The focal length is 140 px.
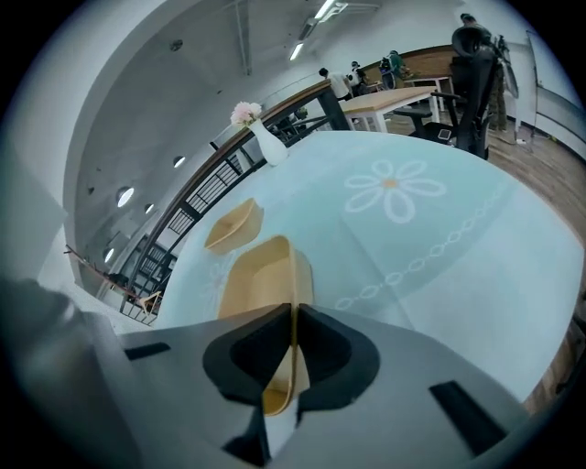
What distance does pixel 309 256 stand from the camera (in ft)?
0.673

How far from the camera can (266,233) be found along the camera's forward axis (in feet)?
0.998

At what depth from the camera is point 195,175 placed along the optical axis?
77.2 centimetres

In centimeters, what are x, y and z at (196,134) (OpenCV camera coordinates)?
(-368.3, -386.1, 382.8)

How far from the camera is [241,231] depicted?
29.7 cm

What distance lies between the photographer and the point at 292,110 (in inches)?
25.43

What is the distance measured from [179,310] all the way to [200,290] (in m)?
0.142

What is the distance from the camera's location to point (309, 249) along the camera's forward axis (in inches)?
8.35

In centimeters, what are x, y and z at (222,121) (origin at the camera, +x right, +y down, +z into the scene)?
(-280.4, -446.8, 405.7)

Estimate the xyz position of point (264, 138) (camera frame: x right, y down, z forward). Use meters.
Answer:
(-0.129, -0.412, 0.502)

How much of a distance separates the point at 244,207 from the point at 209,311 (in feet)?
0.895

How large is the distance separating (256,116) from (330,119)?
61.2 centimetres

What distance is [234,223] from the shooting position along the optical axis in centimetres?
38.7

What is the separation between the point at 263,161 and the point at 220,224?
0.636 meters

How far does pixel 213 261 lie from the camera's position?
15.07 inches

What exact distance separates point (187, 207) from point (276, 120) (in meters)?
0.884

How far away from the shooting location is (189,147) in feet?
13.261

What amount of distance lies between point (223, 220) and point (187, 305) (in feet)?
0.931
